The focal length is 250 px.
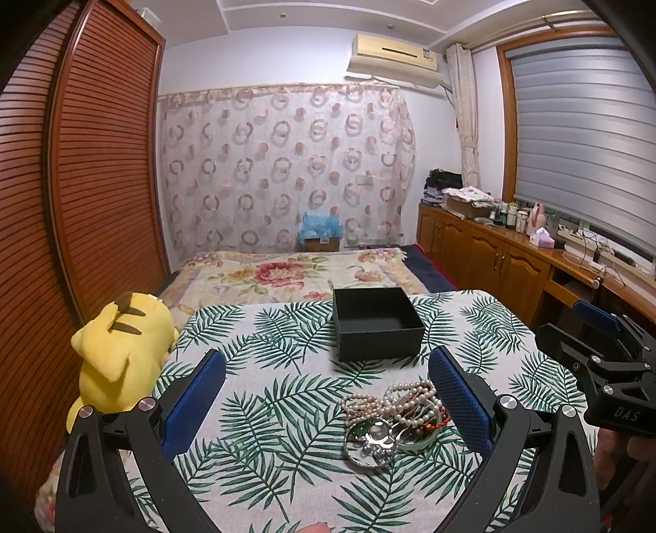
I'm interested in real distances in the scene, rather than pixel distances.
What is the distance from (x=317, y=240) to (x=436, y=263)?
3.563 ft

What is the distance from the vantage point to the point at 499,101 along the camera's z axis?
53.17 inches

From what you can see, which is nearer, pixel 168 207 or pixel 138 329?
pixel 138 329

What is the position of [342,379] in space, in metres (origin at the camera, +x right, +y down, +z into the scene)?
(0.021, 0.140, 0.333)

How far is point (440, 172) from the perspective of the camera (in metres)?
2.019

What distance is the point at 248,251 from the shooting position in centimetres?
222.2

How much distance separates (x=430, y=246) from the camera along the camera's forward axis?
2206mm

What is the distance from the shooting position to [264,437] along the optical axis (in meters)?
0.244

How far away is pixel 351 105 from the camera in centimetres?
183.8

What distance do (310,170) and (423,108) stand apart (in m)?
1.298

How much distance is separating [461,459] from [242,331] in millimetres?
393

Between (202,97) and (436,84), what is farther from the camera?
(436,84)

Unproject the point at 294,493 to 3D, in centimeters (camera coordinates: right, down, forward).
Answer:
(-3.3, 21.3, 18.1)

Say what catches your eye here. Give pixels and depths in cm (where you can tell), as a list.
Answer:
- leaf-print tablecloth [267,361]: 36.1 cm
- slatted wooden wardrobe [82,185]
- floral cover [295,271]: 135.5 cm
- yellow plush toy [123,353]: 42.2 cm
- open black box [375,322]: 45.2 cm

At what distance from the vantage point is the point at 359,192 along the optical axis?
2.181 metres

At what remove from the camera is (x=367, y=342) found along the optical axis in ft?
1.138

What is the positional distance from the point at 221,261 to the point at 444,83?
8.541 ft

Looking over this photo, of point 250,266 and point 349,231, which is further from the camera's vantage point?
point 349,231
